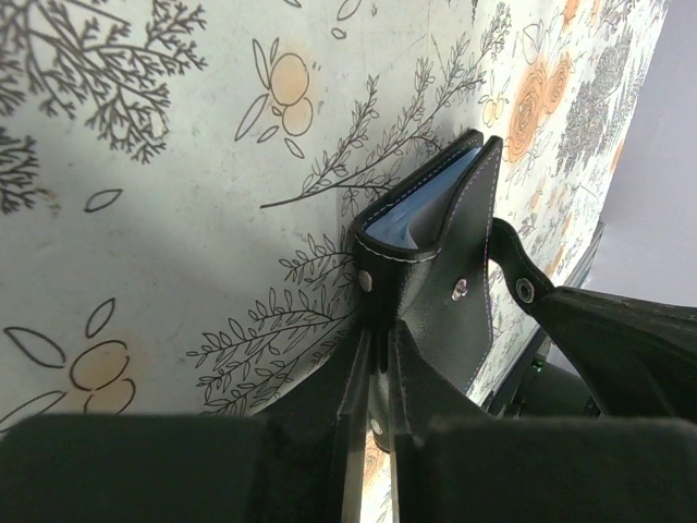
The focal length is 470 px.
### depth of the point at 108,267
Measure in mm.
76

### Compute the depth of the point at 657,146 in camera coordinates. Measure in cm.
53.9

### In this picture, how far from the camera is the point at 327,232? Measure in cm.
11.8

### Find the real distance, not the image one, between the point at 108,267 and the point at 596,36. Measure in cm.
28.9

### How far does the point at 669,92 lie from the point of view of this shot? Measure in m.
0.507

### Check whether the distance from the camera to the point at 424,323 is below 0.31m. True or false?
True

